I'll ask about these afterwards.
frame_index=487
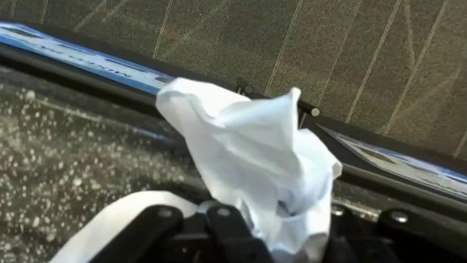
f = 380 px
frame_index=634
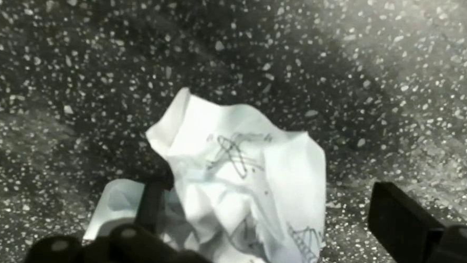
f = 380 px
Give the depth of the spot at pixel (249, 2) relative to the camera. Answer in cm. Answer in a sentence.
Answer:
From the lens, the spot at pixel (249, 2) is about 13.6 cm away.
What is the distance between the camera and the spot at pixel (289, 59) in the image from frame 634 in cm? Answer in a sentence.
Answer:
In camera coordinates, the spot at pixel (289, 59) in the image from frame 634 has a depth of 14.8 cm.
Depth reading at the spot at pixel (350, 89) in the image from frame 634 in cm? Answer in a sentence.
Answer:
The distance from the camera to the spot at pixel (350, 89) in the image from frame 634 is 15.6 cm.
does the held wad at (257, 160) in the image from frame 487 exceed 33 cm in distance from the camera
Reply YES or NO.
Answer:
NO
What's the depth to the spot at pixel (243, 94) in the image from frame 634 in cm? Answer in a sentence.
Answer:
The photo places the spot at pixel (243, 94) in the image from frame 634 at a depth of 15.5 cm.
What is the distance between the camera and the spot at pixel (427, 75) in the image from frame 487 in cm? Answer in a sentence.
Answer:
Looking through the camera, the spot at pixel (427, 75) in the image from frame 487 is about 103.9 cm away.
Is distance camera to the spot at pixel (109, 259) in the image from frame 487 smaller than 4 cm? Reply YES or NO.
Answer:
NO
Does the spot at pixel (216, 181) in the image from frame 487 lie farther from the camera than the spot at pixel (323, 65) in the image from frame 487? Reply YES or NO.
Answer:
NO
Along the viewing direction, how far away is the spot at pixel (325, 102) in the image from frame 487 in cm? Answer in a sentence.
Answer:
The camera sees the spot at pixel (325, 102) in the image from frame 487 at a depth of 104.0 cm.
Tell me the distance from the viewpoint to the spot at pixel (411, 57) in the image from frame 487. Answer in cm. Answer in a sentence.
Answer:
Relative to the camera, the spot at pixel (411, 57) in the image from frame 487 sits at a depth of 102.8 cm.
